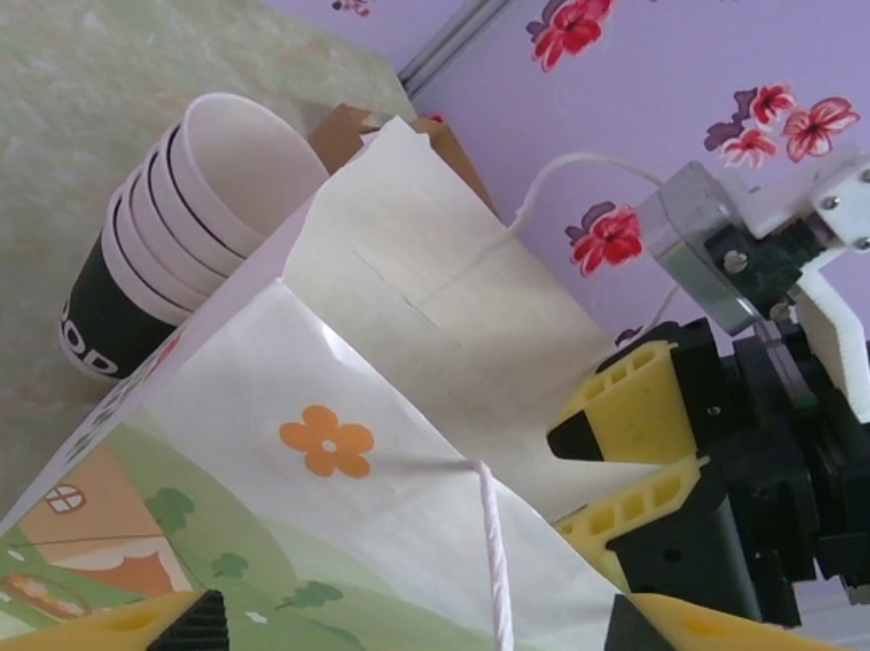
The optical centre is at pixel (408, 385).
With x right, y down, z forward as the camera axes, give the position of the orange flower relative to the gripper's fingertips in centimetres.
-2.0, -1.4, 6.8

